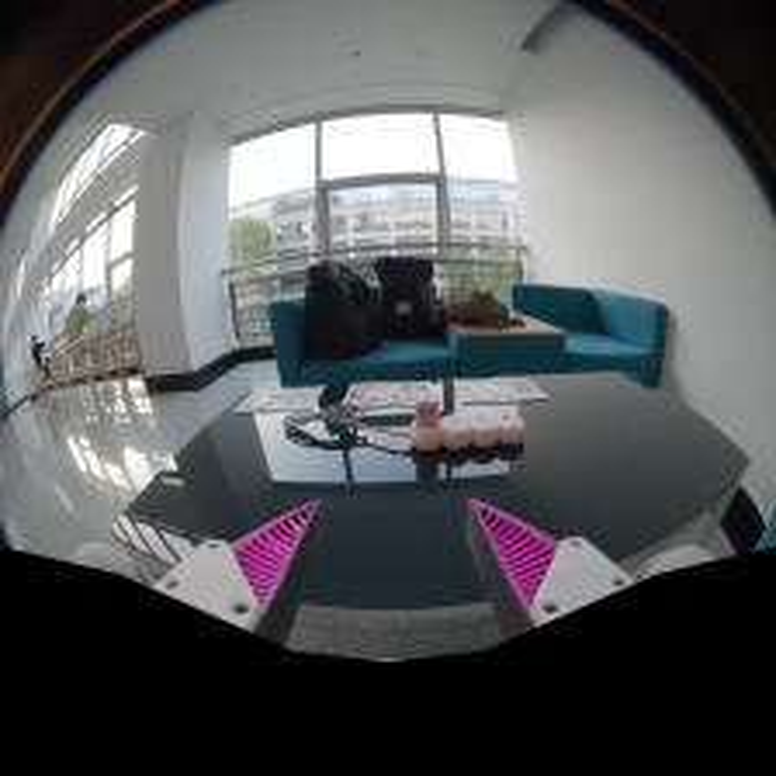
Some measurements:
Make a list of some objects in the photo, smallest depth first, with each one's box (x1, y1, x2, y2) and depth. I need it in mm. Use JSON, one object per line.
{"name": "pink power strip", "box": [409, 398, 523, 450], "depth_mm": 488}
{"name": "black backpack", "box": [305, 260, 381, 360], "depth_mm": 1125}
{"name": "teal sofa", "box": [270, 294, 457, 388], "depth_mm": 1165}
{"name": "brown bag", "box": [447, 291, 509, 329], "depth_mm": 1168}
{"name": "teal sofa", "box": [509, 284, 669, 388], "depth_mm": 1444}
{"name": "black backpack", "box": [374, 256, 440, 340], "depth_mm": 1482}

